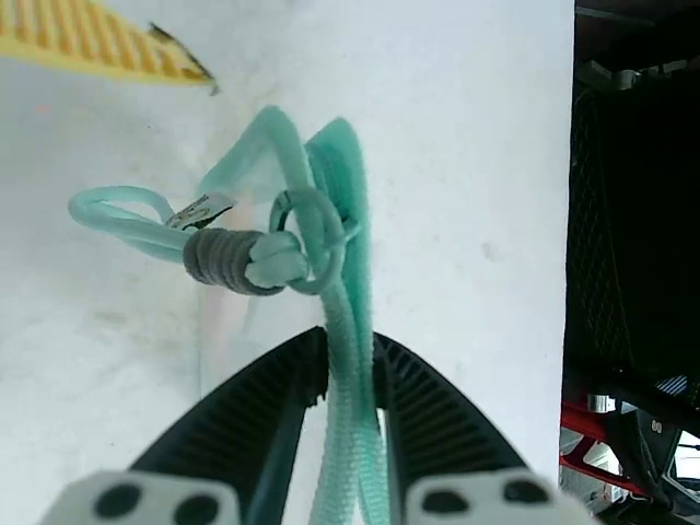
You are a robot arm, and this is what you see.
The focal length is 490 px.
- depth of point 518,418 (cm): 40.2
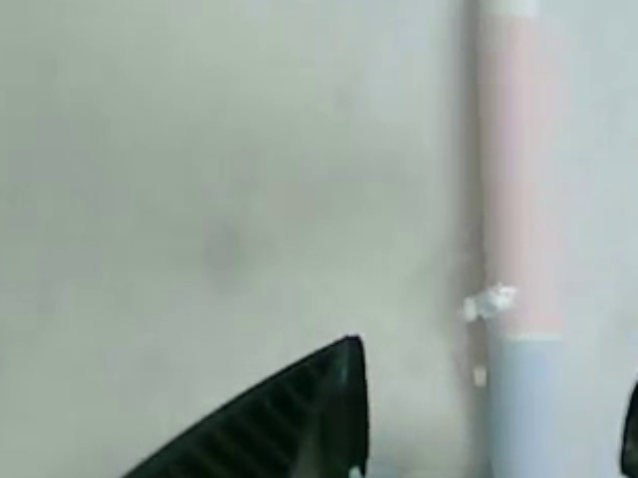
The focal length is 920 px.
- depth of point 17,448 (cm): 18.0
